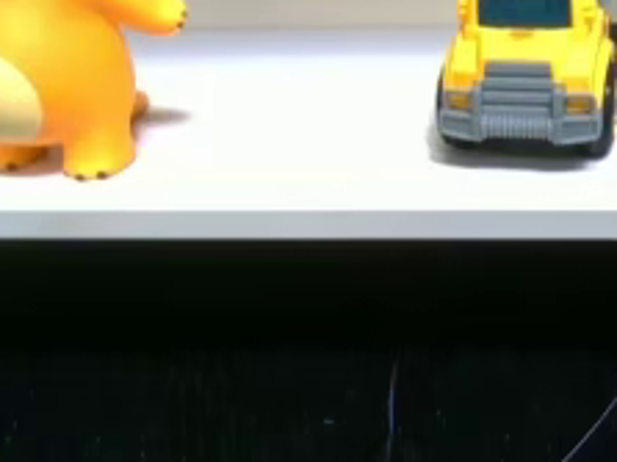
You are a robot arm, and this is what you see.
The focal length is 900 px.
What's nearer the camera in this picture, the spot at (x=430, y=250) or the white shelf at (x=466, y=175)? The nearer one is the white shelf at (x=466, y=175).
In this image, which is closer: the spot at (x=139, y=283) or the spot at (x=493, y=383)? The spot at (x=493, y=383) is in front.
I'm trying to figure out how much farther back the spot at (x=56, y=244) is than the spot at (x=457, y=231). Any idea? 22.2 centimeters.
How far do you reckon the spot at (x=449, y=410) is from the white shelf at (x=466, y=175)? Around 9.8 centimeters, point to point.
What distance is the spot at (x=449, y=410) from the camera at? Depth: 35.4 centimeters.
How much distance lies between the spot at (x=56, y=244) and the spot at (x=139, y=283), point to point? ~6.9 centimeters
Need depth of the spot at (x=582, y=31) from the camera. Depth: 30.1 centimeters.
